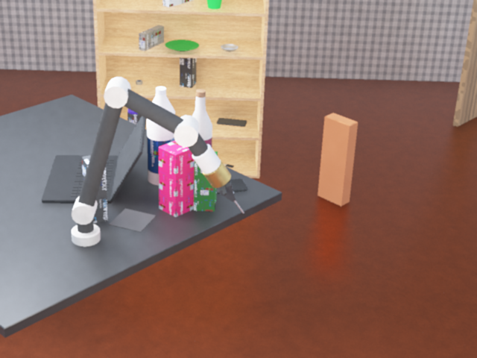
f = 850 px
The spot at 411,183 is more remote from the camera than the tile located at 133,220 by 196 cm.
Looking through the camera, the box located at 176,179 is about 247 cm away.
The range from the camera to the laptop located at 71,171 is 274 cm.
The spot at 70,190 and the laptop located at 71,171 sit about 13 cm from each other.
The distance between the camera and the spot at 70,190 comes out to 262 cm.
